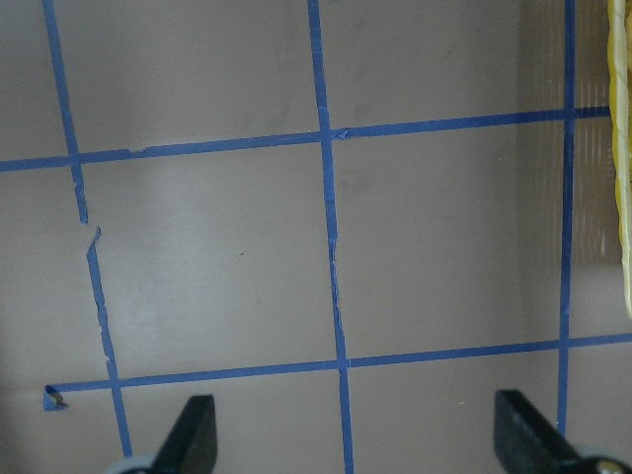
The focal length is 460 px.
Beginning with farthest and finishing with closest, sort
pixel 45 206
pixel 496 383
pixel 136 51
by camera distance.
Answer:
pixel 496 383 > pixel 45 206 > pixel 136 51

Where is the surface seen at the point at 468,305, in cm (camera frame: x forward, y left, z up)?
(48.1, -15.9, -7.0)

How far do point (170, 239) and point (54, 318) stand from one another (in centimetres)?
15.1

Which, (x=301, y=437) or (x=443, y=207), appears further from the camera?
(x=301, y=437)

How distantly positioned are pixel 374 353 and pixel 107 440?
0.312 meters

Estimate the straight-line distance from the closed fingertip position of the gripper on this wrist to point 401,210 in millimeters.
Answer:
320

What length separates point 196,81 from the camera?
0.433 metres

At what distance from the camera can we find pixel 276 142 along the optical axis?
44.5cm

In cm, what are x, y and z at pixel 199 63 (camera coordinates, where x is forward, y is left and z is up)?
(42.9, 11.0, 16.4)

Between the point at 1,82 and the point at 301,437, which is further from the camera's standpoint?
the point at 301,437

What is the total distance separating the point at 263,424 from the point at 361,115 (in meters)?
0.346

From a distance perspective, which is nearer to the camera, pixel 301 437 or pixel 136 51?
pixel 136 51

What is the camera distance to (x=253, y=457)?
514 millimetres

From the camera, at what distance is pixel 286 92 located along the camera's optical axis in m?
0.436

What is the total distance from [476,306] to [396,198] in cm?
14.4

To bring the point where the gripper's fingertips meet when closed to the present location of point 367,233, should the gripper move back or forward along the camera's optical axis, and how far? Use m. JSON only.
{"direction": "forward", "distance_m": 0.304}

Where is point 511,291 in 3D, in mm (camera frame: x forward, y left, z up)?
(479, -202, -56)

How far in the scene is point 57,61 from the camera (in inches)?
16.83

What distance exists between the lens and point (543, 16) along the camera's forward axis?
425 mm

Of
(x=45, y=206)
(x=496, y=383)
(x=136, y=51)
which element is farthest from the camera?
(x=496, y=383)

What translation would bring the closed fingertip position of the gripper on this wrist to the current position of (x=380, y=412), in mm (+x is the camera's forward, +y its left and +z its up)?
(344, -58, -134)

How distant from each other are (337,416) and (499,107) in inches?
14.28

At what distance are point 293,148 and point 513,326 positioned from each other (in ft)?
0.971

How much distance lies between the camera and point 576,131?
0.447m

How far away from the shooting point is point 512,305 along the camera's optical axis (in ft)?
1.581

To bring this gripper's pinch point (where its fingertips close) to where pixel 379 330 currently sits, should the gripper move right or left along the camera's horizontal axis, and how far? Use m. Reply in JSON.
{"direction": "right", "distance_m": 0.054}

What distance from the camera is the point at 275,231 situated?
0.462 metres
